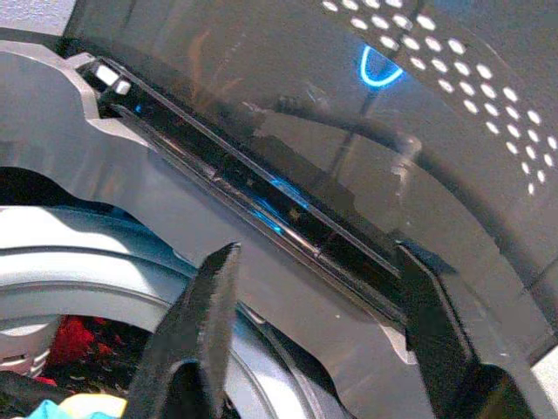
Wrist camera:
Query: If I'm looking through this camera, how far away is pixel (317,47)? Reply in plain English.
Result: The photo places pixel (317,47) at a depth of 0.234 meters.
Query: From the camera's point of view, is pixel (110,159) or pixel (463,30) farther away? Reply in plain English.
Result: In this photo, of pixel (463,30) and pixel (110,159), the more distant one is pixel (110,159).
Query: I'm trying to tell which is farther from the camera, pixel (66,245) or pixel (282,236). Reply in plain English.
Result: Comparing pixel (66,245) with pixel (282,236), the object at greater depth is pixel (66,245).
Query: Estimate the camera's range to pixel (302,392). Reply in plain English.
Result: Judging by eye, pixel (302,392) is 0.306 meters from the camera.
